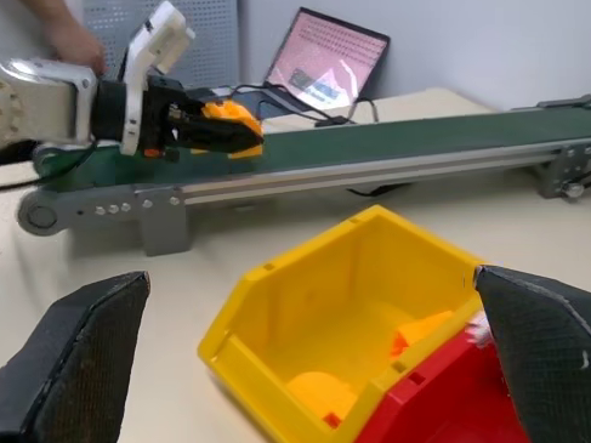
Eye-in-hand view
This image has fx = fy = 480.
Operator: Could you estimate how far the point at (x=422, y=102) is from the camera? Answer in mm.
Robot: 841
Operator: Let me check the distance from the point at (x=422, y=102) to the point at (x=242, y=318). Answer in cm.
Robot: 65.2
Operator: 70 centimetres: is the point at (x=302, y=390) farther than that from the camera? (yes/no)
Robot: No.
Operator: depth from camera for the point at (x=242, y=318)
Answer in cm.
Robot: 30.0
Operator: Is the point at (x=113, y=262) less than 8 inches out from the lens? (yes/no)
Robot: No.
